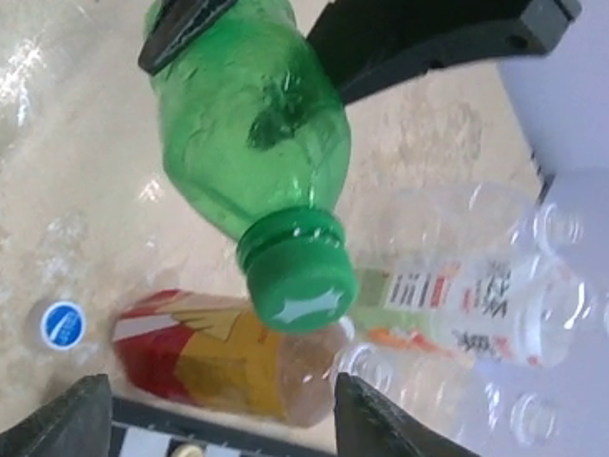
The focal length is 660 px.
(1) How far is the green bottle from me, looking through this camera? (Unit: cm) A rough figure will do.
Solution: 19 cm.
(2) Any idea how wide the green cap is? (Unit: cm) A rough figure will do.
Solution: 3 cm.
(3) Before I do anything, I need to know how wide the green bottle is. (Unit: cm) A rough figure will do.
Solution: 5 cm.
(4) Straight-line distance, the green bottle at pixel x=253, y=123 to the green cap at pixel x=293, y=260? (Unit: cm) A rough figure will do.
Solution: 5 cm.
